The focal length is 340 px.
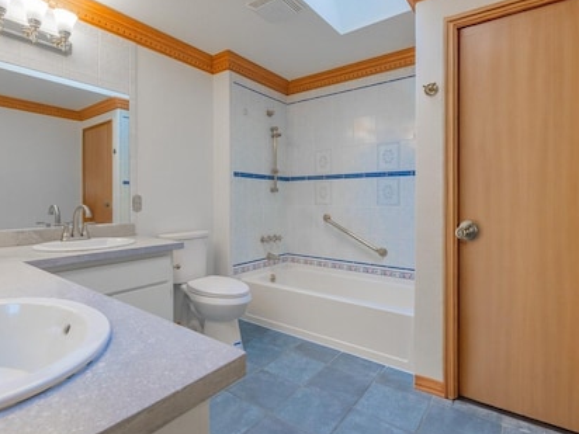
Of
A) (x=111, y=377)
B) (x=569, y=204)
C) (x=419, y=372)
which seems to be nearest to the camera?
(x=111, y=377)

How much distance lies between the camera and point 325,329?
2.34m

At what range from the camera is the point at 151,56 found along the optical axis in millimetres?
2246

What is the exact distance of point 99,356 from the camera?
0.50 meters

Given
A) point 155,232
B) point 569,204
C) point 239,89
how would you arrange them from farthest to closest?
point 239,89
point 155,232
point 569,204

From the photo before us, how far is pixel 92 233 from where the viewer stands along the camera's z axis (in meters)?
1.97

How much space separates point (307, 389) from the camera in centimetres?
180

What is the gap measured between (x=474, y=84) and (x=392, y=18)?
2.66 feet

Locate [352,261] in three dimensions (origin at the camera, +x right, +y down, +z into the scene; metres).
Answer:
(0.52, 0.39, 3.01)

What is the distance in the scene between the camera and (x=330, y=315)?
2.31m

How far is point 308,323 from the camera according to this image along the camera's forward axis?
7.93 ft

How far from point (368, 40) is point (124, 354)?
8.53 ft

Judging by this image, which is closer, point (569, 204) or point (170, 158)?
point (569, 204)

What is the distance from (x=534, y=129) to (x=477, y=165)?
26cm

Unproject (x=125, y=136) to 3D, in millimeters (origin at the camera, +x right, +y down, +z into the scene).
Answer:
(-1069, -518, 2109)

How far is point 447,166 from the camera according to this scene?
175cm

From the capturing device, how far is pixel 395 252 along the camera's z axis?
2797 millimetres

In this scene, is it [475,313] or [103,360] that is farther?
[475,313]

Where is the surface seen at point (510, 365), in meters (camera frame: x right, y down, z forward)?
(1.01, 0.69, 1.66)

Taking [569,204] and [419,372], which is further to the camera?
[419,372]

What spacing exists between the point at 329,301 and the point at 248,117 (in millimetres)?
1650

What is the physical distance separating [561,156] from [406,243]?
4.28ft

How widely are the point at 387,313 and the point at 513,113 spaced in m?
1.24
